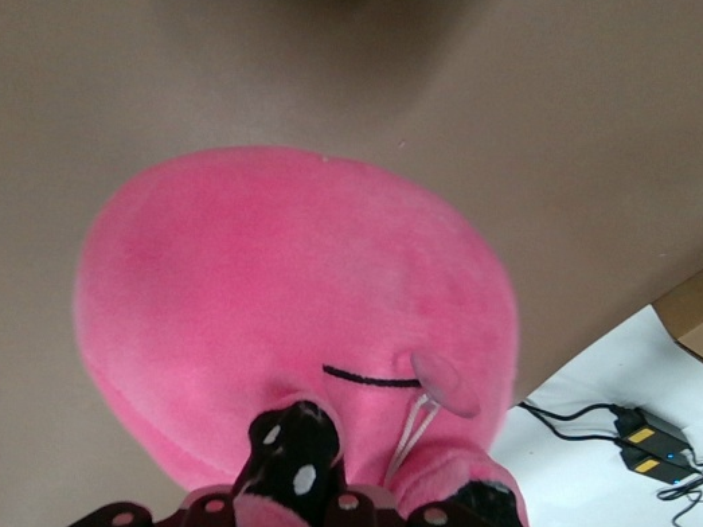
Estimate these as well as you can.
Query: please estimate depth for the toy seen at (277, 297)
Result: 18.5 cm.
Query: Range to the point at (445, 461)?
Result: 17.5 cm.
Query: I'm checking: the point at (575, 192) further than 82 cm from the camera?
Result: No.
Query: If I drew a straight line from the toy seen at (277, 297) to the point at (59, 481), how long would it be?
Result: 77.4 cm.
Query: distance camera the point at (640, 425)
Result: 71.0 cm.
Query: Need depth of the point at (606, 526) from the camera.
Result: 93.1 cm.
